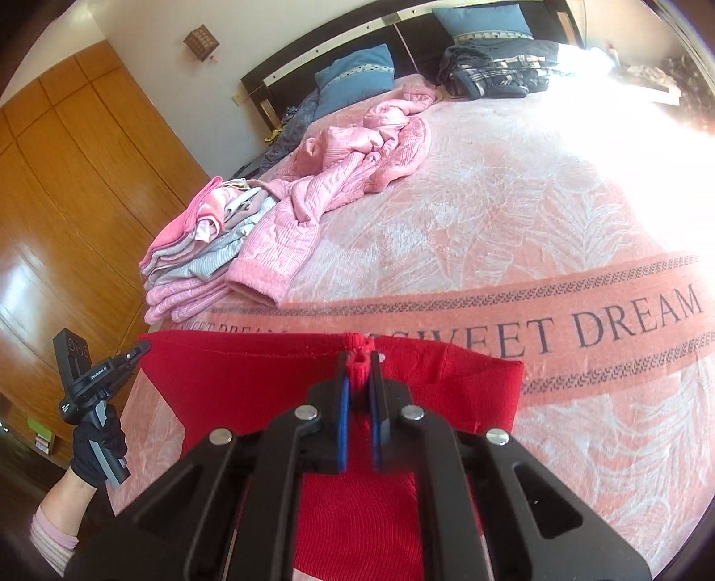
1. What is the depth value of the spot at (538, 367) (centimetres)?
It's roughly 21.5 centimetres from the lens.
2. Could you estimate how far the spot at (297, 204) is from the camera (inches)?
Maybe 20.6 inches.
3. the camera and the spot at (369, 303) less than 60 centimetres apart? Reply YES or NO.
YES
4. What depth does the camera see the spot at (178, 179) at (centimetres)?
Maybe 168.3 centimetres.
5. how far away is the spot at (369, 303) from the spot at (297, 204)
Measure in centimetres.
Roughly 28.3 centimetres.
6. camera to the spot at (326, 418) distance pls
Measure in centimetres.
The camera is 7.9 centimetres from the spot at (326, 418).
